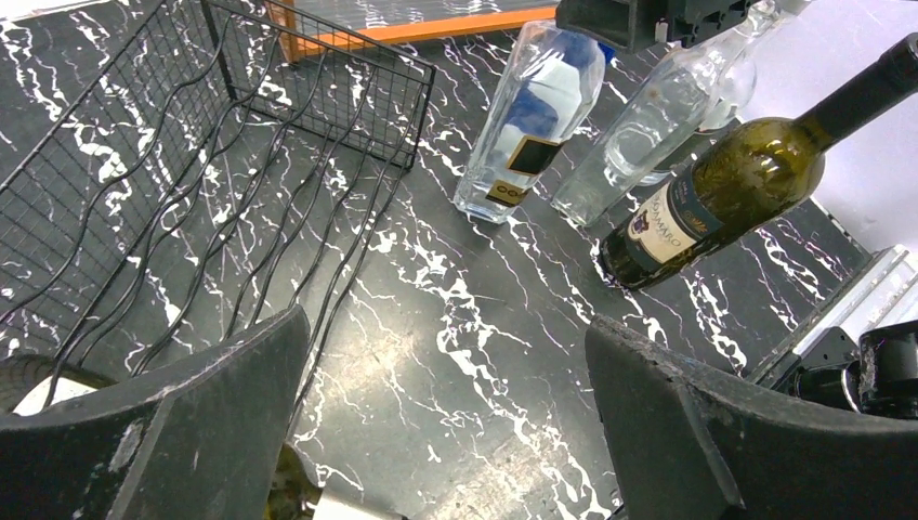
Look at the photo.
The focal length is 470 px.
The lateral move that lines the hand up with the brown label at 505,194 is 5 cm to the right.
To bring the tool in line with the bottle at 753,176, nudge it right.
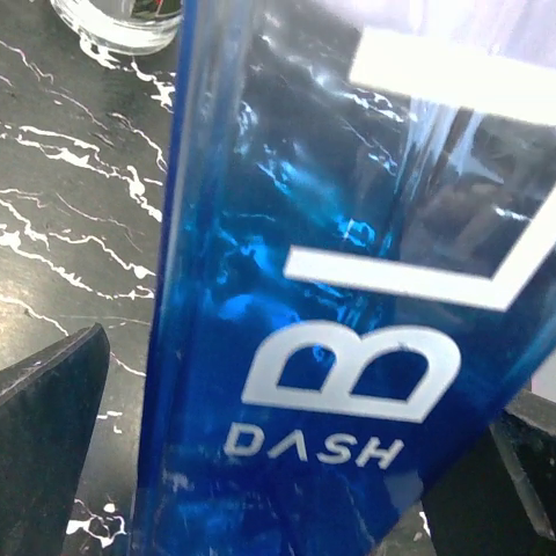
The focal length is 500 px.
The lateral move that lines the hand up with the blue bottle at 417,205 is 2 cm to the right.
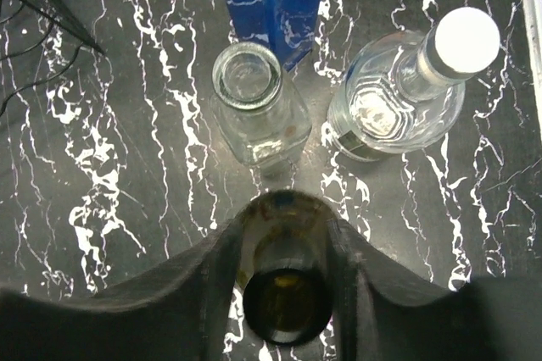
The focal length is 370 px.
The lateral move that lines the hand up with the dark labelled bottle at 393,111 is 7 cm to the right.
